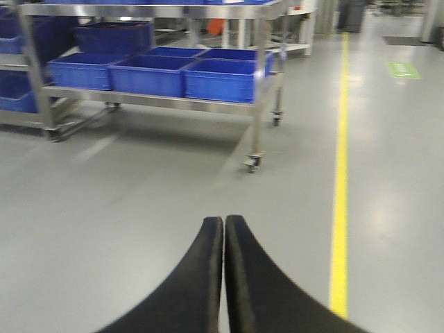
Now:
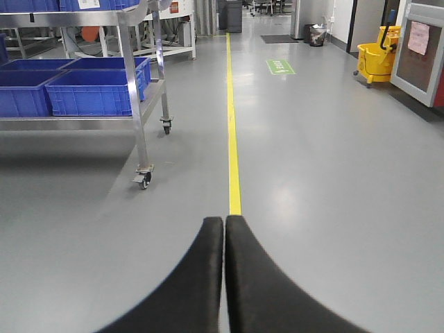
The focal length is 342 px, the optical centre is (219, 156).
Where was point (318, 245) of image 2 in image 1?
[429, 256]
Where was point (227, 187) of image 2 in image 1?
[334, 183]
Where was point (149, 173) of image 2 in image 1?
[259, 159]
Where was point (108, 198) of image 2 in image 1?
[221, 175]
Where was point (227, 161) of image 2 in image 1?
[335, 159]
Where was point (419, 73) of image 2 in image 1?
out of view
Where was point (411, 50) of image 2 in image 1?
out of view
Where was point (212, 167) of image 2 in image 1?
[319, 162]
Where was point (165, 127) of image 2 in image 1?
[275, 119]
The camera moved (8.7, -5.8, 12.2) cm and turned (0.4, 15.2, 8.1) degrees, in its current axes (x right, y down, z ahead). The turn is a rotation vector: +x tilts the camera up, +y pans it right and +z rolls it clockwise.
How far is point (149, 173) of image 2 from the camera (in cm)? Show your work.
In image 1: (259, 159)
Lens distortion: small
With the camera's turn undone = (259, 159) rotated by (-0.4, -15.2, -8.1) degrees = (168, 162)
Parallax in x = 168 − 149 = 19 px
Pixels from centre = 168 − 219 = -51 px
Depth = (focal length × move right − pixels from centre × move ahead) / parallax = (342 × 8.7 − (-51) × 12.2) / 19 = (2975.4 − (-622.2)) / 19 = 3597.6 / 19 = 189.3 cm
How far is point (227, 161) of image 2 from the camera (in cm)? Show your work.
In image 1: (335, 159)
Lens distortion: small
With the camera's turn undone = (335, 159) rotated by (-0.4, -15.2, -8.1) degrees = (240, 152)
Parallax in x = 240 − 227 = 13 px
Pixels from centre = 240 − 219 = 21 px
Depth = (focal length × move right − pixels from centre × move ahead) / parallax = (342 × 8.7 − 21 × 12.2) / 13 = (2975.4 − 256.2) / 13 = 2719.2 / 13 = 209.2 cm
